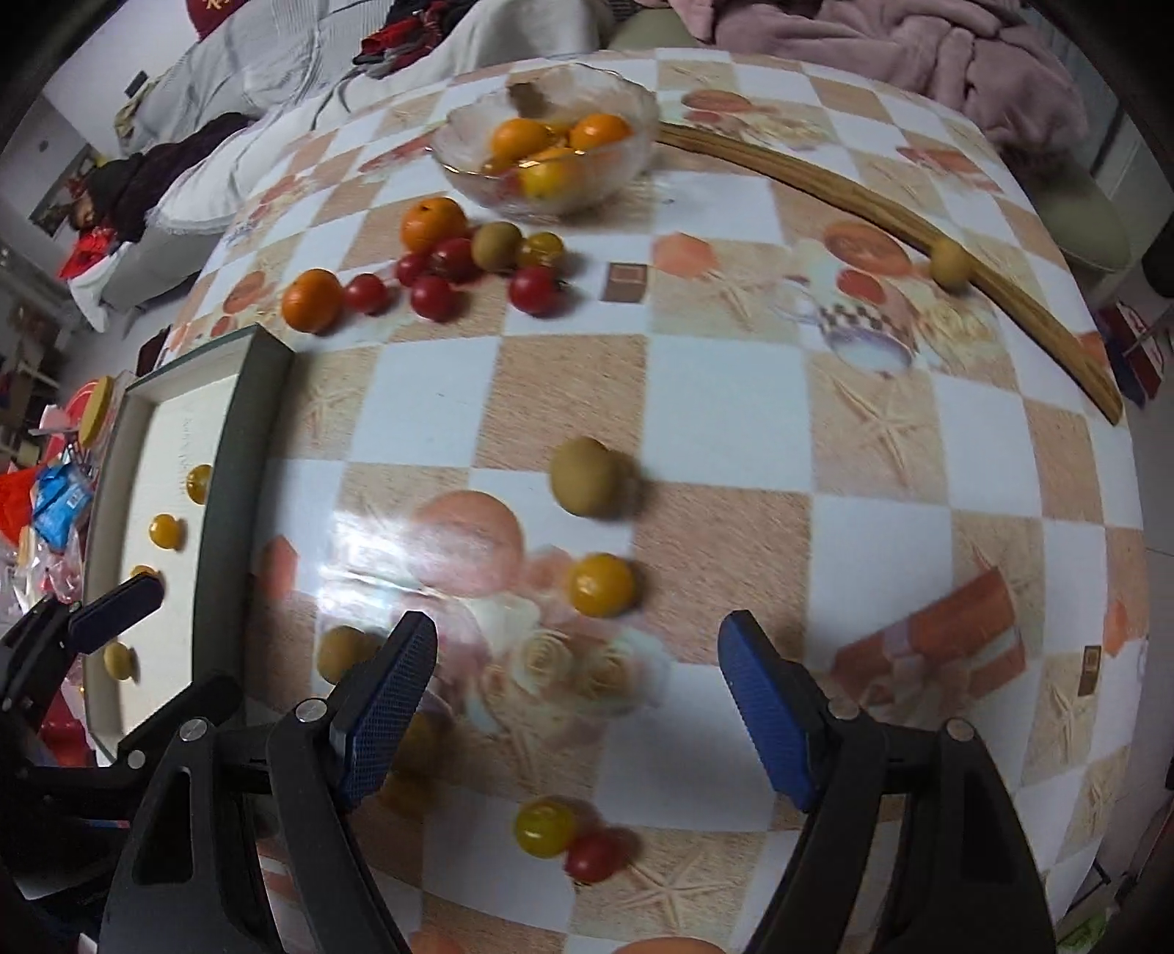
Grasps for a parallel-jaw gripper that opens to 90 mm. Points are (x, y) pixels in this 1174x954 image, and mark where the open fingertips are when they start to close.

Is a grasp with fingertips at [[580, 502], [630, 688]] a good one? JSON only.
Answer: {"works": false, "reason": "blocked"}

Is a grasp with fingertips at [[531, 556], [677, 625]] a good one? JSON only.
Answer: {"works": true}

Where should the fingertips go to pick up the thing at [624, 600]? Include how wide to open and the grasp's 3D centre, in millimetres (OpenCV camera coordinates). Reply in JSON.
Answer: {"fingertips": [[525, 644], [679, 526]], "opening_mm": 68, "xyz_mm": [9, 30, 153]}

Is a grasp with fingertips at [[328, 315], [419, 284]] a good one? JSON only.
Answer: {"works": false, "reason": "blocked"}

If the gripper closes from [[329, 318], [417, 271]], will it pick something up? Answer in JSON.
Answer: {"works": false, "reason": "blocked"}

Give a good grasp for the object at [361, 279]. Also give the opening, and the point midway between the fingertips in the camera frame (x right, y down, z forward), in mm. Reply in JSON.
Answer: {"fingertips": [[366, 338], [376, 265]], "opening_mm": 57, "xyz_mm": [-112, -110, 212]}

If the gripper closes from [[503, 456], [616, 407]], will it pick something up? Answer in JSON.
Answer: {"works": false, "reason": "slips"}

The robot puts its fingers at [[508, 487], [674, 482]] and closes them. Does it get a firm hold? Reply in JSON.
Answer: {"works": true}

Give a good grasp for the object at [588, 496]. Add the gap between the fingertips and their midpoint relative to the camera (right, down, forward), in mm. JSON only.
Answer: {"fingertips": [[531, 516], [644, 454]], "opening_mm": 46, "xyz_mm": [4, -6, 161]}

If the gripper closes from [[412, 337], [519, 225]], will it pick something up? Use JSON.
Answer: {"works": true}

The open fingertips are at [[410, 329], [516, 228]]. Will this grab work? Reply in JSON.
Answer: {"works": true}

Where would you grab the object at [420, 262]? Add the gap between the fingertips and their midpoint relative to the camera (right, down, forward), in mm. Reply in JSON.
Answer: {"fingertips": [[413, 329], [478, 209]], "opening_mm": 88, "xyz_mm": [-66, -123, 204]}

